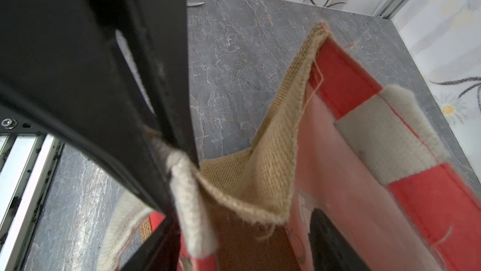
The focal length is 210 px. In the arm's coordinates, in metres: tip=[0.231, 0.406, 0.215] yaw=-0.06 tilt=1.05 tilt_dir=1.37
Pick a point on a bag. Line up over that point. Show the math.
Bag: pixel (423, 198)
Where the gripper would land: (204, 240)
Error right in the picture ≈ 0.080 m
Error up in the picture ≈ 0.011 m
Picture right, in the arm's axes = (cos(yaw), sin(yaw)) = (cos(-0.06), sin(-0.06)) = (0.998, -0.060)
Picture up, in the arm's axes = (-sin(yaw), cos(yaw)) = (0.060, 0.998)
Move = error right × picture right + error up × picture up = 0.080 × (0.998, -0.060) + 0.011 × (0.060, 0.998) = (0.081, 0.006) m
New position = tip + move = (0.231, 0.406) + (0.081, 0.006) = (0.312, 0.412) m
Distance to move = √(0.081² + 0.006²) = 0.081 m
Lined up to begin with (within 0.02 m)? 0.081 ≥ 0.02, so no
